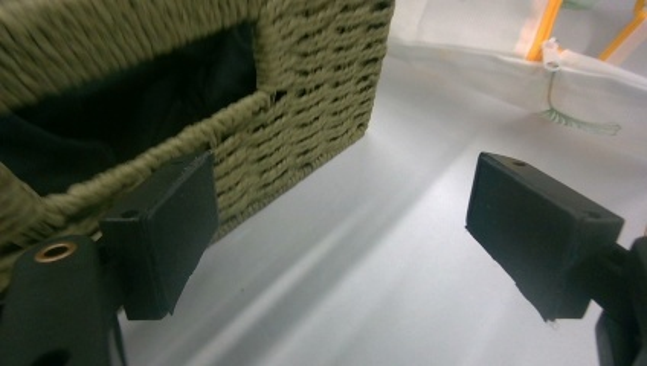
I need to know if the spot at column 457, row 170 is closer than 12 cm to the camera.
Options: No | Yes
No
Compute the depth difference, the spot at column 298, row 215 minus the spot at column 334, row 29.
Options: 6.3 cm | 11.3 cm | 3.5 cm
3.5 cm
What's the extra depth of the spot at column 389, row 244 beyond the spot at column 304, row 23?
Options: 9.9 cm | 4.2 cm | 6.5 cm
4.2 cm
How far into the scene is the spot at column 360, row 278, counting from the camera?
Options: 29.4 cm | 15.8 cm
15.8 cm
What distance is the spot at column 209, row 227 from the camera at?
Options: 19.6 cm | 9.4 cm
9.4 cm
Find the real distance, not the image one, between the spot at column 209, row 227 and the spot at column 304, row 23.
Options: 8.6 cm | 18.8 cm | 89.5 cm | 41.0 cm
8.6 cm
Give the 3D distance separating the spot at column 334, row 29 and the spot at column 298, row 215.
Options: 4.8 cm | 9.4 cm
9.4 cm
